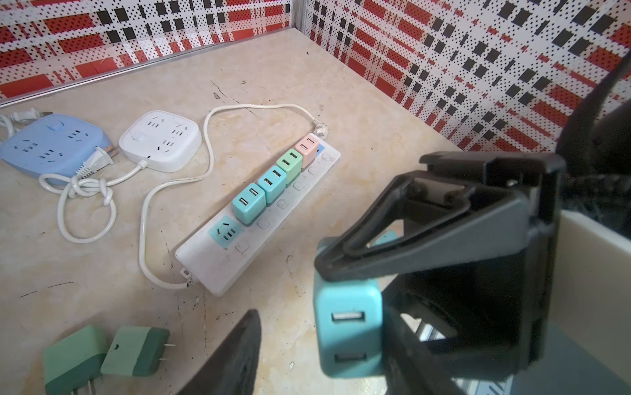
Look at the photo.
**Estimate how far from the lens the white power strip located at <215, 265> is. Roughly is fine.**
28 centimeters

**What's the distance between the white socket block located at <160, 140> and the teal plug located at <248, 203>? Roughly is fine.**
21 centimeters

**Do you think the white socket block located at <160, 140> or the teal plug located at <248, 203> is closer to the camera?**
The teal plug

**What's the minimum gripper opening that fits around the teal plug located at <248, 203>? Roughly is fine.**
5 centimeters

